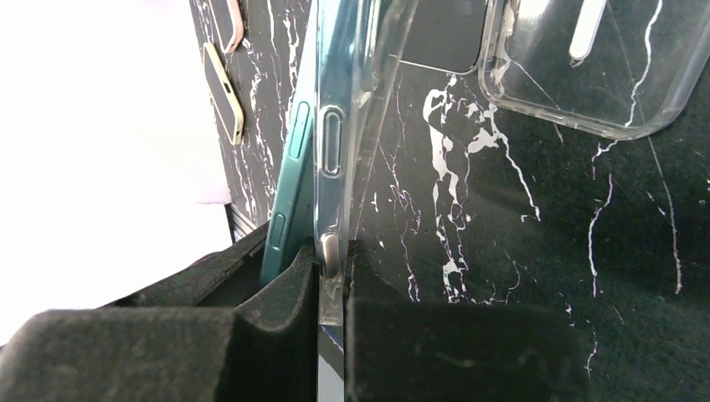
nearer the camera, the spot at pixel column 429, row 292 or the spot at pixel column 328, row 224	The spot at pixel column 328, row 224
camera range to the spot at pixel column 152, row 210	0.675 m
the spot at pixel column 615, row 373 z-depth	0.156 m
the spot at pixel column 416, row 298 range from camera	0.268 m
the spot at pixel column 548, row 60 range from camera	0.146 m
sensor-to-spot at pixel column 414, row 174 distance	0.235 m
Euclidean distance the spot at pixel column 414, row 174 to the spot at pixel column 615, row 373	0.143 m
